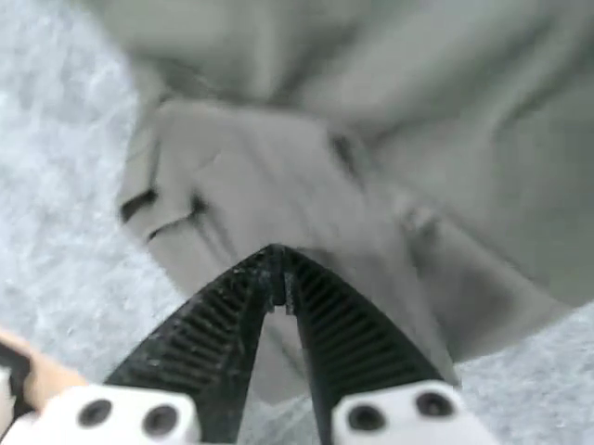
From where the picture was taken, the loose sleeve at (278, 184) is about 12.6 centimeters away.
The z-distance from the camera to pixel (439, 162) is 12.3 centimeters.
Pixel (452, 164) has a depth from the camera of 12.3 centimeters.
Relative to the camera, pixel (443, 271) sits at a depth of 13.6 centimeters.
The z-distance from the camera to pixel (510, 108) is 11.6 centimeters.
From the viewpoint of this photo, pixel (164, 374) is 8.6 centimeters away.
The depth at pixel (247, 77) is 11.2 centimeters.
Measured from the camera, pixel (530, 185) is 12.6 centimeters away.
